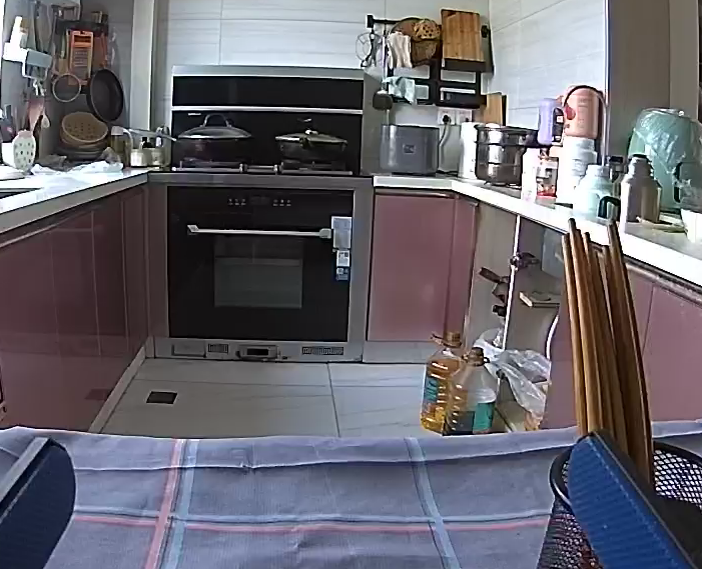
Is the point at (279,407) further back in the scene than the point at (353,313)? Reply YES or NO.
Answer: NO
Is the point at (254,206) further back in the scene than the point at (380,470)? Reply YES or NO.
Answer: YES
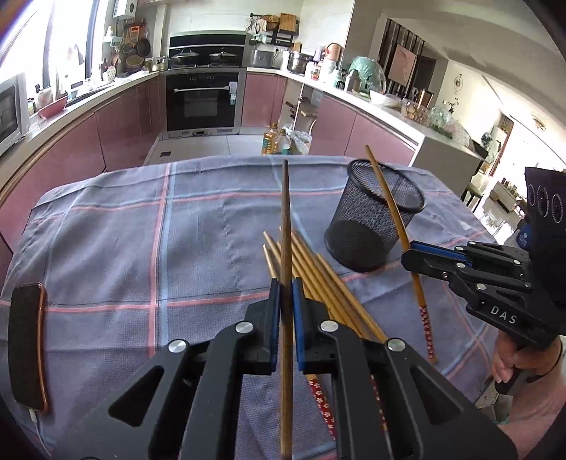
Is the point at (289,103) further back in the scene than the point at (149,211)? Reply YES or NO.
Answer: YES
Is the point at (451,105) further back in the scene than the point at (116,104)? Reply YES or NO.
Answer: YES
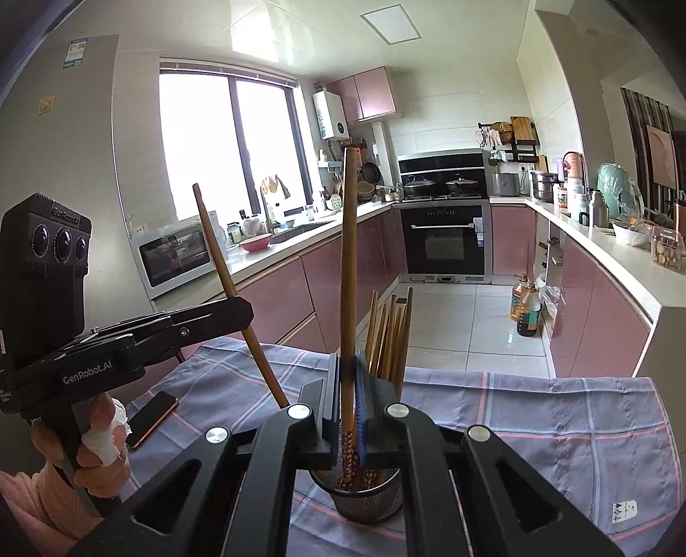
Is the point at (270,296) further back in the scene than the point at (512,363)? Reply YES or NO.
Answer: NO
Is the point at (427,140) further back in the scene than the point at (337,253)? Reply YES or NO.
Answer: YES
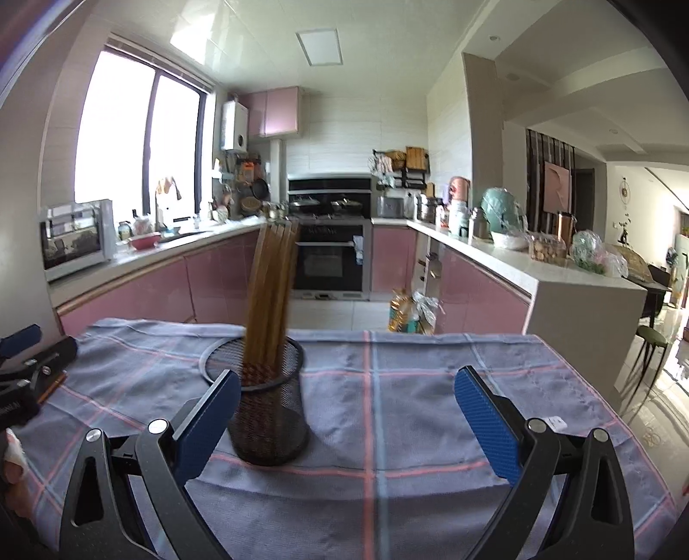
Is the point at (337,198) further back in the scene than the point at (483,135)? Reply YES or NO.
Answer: YES
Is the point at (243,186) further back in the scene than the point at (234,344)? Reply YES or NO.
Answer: YES
